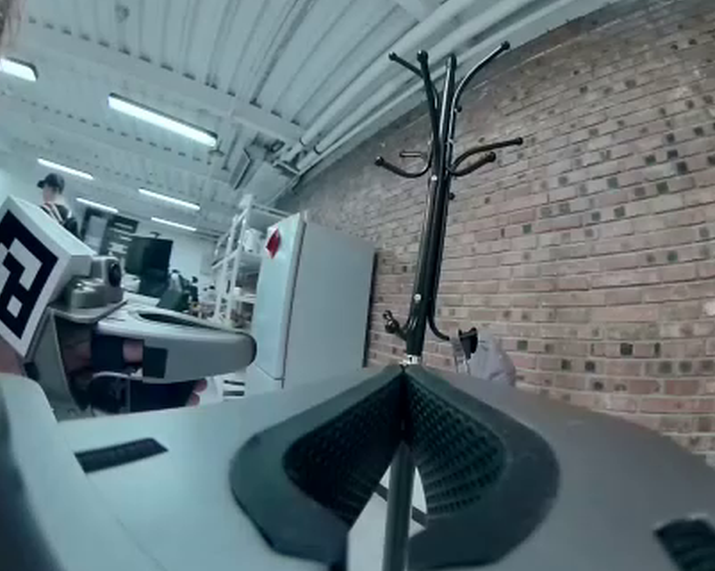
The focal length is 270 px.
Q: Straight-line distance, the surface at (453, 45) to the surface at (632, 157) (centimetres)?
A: 113 cm.
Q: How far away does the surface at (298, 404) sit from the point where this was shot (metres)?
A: 0.09 m.
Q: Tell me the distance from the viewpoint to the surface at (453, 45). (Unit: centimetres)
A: 105 cm.
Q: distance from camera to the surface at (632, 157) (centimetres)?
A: 58 cm.
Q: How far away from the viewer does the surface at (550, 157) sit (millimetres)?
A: 863 mm.
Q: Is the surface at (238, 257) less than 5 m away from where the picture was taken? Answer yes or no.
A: Yes.
